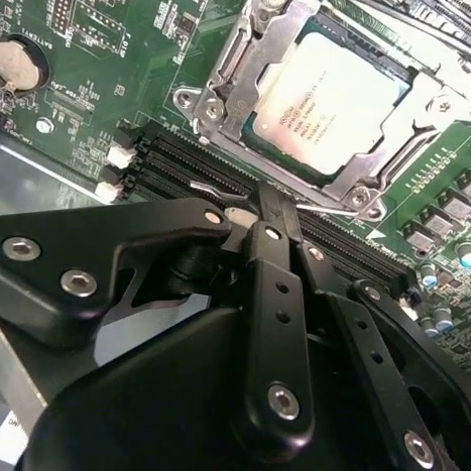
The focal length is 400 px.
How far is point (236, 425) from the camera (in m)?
0.063
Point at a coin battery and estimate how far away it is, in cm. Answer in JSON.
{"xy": [16, 63], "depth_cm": 16.0}
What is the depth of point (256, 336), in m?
0.075
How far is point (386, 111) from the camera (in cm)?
14.2
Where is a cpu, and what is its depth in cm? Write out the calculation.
Position in the image: (333, 102)
Endpoints: (272, 77), (377, 139)
Size in the image = sqrt((377 - 272)^2 + (139 - 77)^2) = 122 px
Physical size ≈ 4.5 cm
Depth = focal length * physical size / size in the image = 400 * 4.5 / 122 = 14.8 cm
